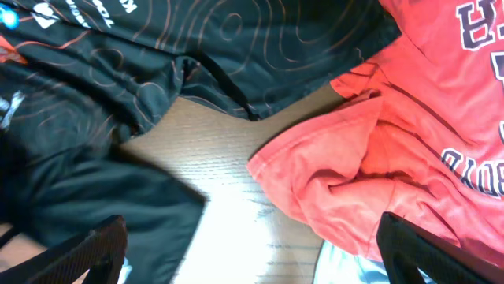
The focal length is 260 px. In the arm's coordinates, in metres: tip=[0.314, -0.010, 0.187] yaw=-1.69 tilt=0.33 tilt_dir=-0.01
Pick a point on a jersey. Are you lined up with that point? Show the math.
Jersey: at (399, 155)
Spot straight below the gripper: (257, 156)
Gap right in the image ≈ 0.145 m
Gap up in the image ≈ 0.006 m
Image right, in the arm's axes = (cos(yaw), sin(yaw)) = (cos(-1.69), sin(-1.69)) = (-0.119, -0.993)
Image up, in the arm's axes = (-sin(yaw), cos(yaw)) = (0.993, -0.119)
Move = gap right × image right + gap up × image up = 0.145 × (-0.119, -0.993) + 0.006 × (0.993, -0.119) = (-0.011, -0.145) m
New position = tip + move = (0.314, -0.010) + (-0.011, -0.145) = (0.303, -0.155) m
Distance to move = √((-0.011)² + (-0.145)²) = 0.145 m
Lined up (within 0.02 m)? 0.145 ≥ 0.02, so no
